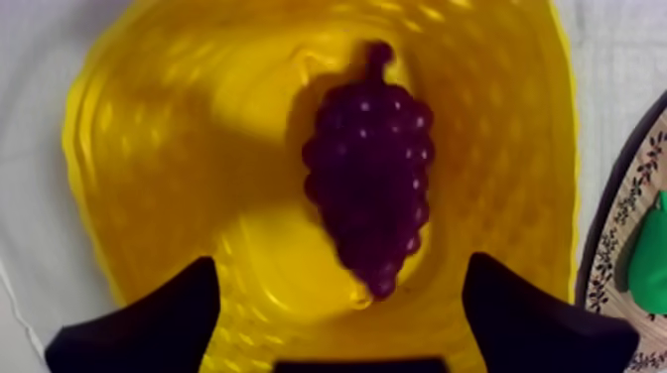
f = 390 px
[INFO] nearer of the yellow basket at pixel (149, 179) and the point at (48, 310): yellow basket at pixel (149, 179)
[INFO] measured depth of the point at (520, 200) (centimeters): 15.9
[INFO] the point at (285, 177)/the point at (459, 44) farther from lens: point at (285, 177)
